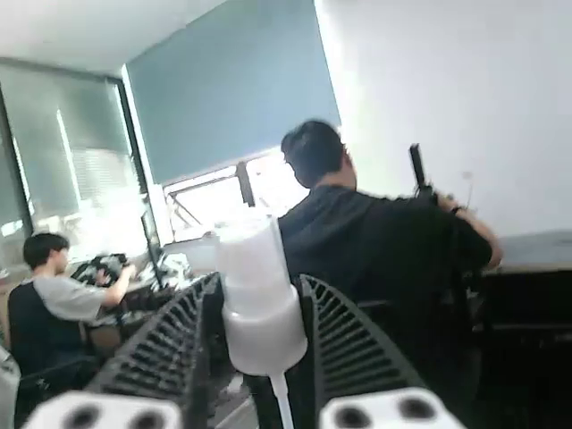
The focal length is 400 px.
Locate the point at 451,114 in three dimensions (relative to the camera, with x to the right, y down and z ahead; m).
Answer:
(0.862, -0.475, 2.053)

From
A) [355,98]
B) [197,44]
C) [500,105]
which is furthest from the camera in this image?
[197,44]

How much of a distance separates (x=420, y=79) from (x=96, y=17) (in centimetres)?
228.5

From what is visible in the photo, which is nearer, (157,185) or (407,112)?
(407,112)

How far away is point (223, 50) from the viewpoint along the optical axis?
292.2cm

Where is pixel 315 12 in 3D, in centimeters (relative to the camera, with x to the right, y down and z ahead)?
(21.1, -118.3, 245.5)

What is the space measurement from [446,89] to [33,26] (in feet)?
9.157

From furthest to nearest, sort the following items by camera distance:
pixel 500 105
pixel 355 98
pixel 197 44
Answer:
1. pixel 197 44
2. pixel 355 98
3. pixel 500 105

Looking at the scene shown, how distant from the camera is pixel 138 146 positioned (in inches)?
145.27

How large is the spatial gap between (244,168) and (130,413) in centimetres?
286.1

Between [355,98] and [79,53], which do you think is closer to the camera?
[355,98]

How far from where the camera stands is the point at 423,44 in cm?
209.3

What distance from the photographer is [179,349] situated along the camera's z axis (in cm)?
9.4

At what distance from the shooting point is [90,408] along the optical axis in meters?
0.074

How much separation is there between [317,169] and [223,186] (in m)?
1.957

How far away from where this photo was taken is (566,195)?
70.56 inches

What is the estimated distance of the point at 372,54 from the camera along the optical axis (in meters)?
2.271

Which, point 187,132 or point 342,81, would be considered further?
point 187,132

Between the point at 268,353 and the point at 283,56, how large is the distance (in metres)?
2.717

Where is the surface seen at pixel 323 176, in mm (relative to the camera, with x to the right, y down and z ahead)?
(130, -100, 1248)

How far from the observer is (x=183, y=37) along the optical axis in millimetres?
3150

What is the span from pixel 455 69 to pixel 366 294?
152.7 centimetres

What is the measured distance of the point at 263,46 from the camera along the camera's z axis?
107.03 inches
